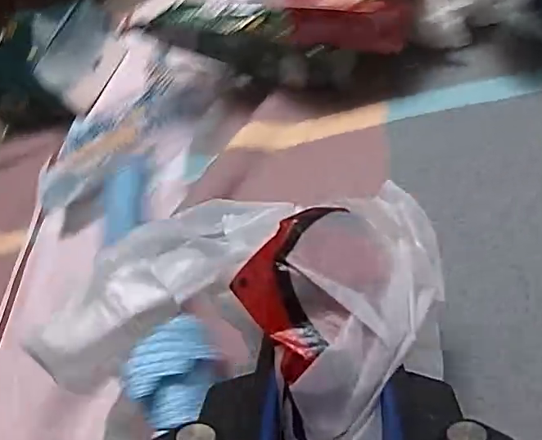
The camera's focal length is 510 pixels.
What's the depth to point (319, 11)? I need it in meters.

0.219 meters

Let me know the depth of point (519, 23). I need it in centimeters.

19.2 centimeters

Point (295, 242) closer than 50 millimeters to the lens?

no

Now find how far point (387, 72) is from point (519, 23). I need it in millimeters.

77 millimeters

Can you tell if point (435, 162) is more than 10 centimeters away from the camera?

yes

